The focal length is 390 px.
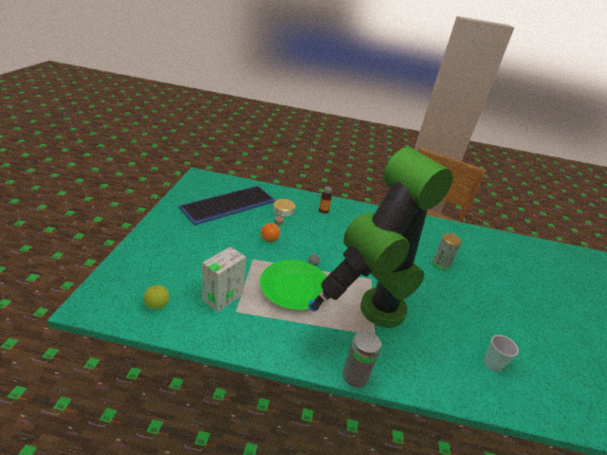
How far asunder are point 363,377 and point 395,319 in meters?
0.241

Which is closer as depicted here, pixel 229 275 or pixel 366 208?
pixel 229 275

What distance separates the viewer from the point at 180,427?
5.709ft

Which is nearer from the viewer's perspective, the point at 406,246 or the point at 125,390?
the point at 406,246

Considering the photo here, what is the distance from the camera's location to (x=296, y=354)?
102.8cm

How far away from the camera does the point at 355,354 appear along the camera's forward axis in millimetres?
914

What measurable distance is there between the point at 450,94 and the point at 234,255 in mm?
2134

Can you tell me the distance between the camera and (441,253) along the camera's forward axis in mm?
1370

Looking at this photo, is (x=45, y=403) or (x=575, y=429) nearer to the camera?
(x=575, y=429)

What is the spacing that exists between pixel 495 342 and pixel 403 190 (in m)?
0.540

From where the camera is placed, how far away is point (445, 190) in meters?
0.896

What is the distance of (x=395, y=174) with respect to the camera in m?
0.894

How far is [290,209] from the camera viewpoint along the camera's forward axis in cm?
153.3

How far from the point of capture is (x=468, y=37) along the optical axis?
7.918 feet

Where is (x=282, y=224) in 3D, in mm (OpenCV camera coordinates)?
(-81, -13, 1497)

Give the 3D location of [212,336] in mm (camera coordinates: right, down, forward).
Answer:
(-238, 288, 1038)

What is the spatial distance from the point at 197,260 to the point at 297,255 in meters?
0.332
